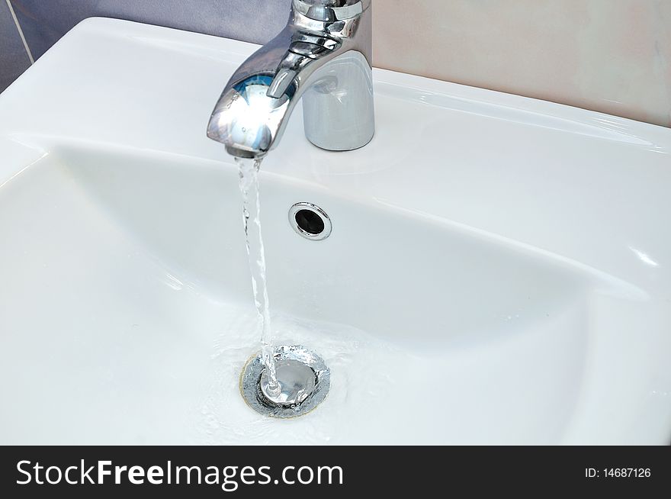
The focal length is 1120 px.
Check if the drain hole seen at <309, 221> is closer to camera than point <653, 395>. no
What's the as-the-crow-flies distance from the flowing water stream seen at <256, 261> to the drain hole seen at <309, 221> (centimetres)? 4.9
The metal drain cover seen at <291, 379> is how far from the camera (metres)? 0.736
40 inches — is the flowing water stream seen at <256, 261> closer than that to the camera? yes
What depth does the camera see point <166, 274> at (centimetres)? 77.6
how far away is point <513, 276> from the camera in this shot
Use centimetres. 67.4
